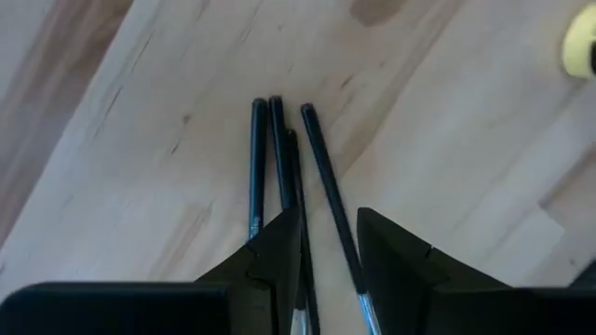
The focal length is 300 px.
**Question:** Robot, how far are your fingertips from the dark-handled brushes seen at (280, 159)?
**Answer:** 30 mm

